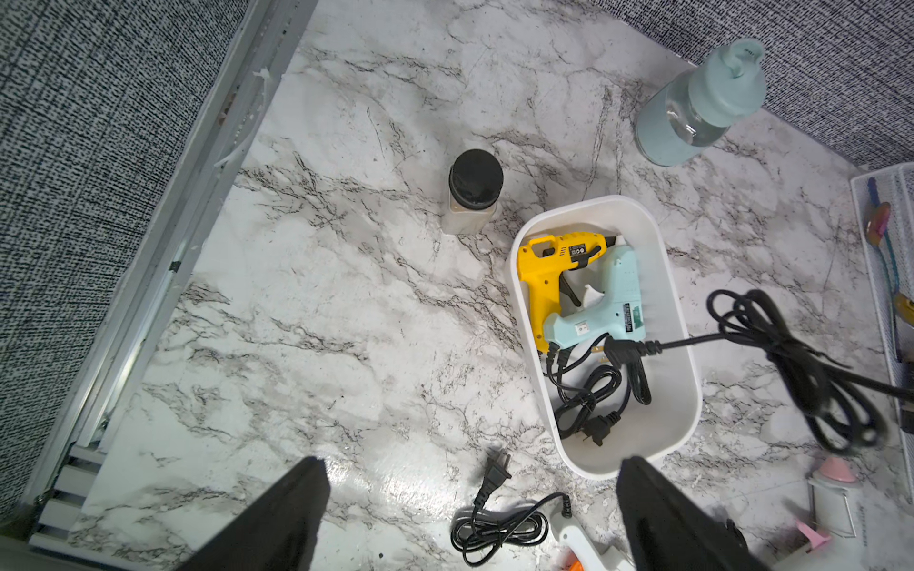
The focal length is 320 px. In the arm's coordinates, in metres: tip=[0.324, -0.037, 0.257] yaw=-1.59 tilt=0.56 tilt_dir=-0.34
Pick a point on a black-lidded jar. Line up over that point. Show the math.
Black-lidded jar: pixel (475, 189)
Where the gripper would land: (421, 356)
Error right in the image ~ 0.034 m
Error up in the image ~ 0.135 m
Image right, in the arm's axes = (cos(yaw), sin(yaw)) = (cos(-1.59), sin(-1.59)) = (-0.019, -1.000)
Image up, in the arm's axes = (-sin(yaw), cos(yaw)) = (1.000, -0.019)
Move = error right * image right + error up * image up = 0.034 * (-0.019, -1.000) + 0.135 * (1.000, -0.019) = (0.134, -0.037) m
Target = tip + move = (0.324, -0.037) + (0.134, -0.037) = (0.458, -0.074) m
Distance to move = sqrt(0.134**2 + (-0.037)**2) = 0.139 m
Lined up already (within 0.02 m)? 0.139 >= 0.02, so no
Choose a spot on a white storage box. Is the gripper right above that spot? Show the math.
White storage box: pixel (648, 440)
Where the gripper would land: (421, 356)
Error right in the image ~ 0.236 m
Error up in the image ~ -0.081 m
Image right, in the arm's axes = (cos(yaw), sin(yaw)) = (cos(-1.59), sin(-1.59)) = (-0.019, -1.000)
Image up, in the arm's axes = (-sin(yaw), cos(yaw)) = (1.000, -0.019)
Move = error right * image right + error up * image up = 0.236 * (-0.019, -1.000) + (-0.081) * (1.000, -0.019) = (-0.085, -0.234) m
Target = tip + move = (0.324, -0.037) + (-0.085, -0.234) = (0.239, -0.271) m
Distance to move = sqrt((-0.085)**2 + (-0.234)**2) = 0.249 m
Lined up (within 0.02 m)? 0.249 >= 0.02, so no
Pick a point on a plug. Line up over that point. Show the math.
Plug: pixel (624, 345)
Where the gripper would land: (421, 356)
Error right in the image ~ 0.199 m
Error up in the image ~ 0.014 m
Image right, in the arm's axes = (cos(yaw), sin(yaw)) = (cos(-1.59), sin(-1.59)) = (-0.019, -1.000)
Image up, in the arm's axes = (-sin(yaw), cos(yaw)) = (1.000, -0.019)
Move = error right * image right + error up * image up = 0.199 * (-0.019, -1.000) + 0.014 * (1.000, -0.019) = (0.010, -0.199) m
Target = tip + move = (0.324, -0.037) + (0.010, -0.199) = (0.334, -0.236) m
Distance to move = sqrt(0.010**2 + (-0.199)**2) = 0.199 m
Lined up already (within 0.02 m)? 0.199 >= 0.02, so no
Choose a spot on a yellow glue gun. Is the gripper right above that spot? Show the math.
Yellow glue gun: pixel (548, 267)
Where the gripper would land: (421, 356)
Error right in the image ~ 0.127 m
Error up in the image ~ 0.088 m
Image right, in the arm's axes = (cos(yaw), sin(yaw)) = (cos(-1.59), sin(-1.59)) = (-0.019, -1.000)
Image up, in the arm's axes = (-sin(yaw), cos(yaw)) = (1.000, -0.019)
Move = error right * image right + error up * image up = 0.127 * (-0.019, -1.000) + 0.088 * (1.000, -0.019) = (0.086, -0.129) m
Target = tip + move = (0.324, -0.037) + (0.086, -0.129) = (0.410, -0.166) m
Distance to move = sqrt(0.086**2 + (-0.129)**2) = 0.155 m
Lined up (within 0.02 m)? 0.155 >= 0.02, so no
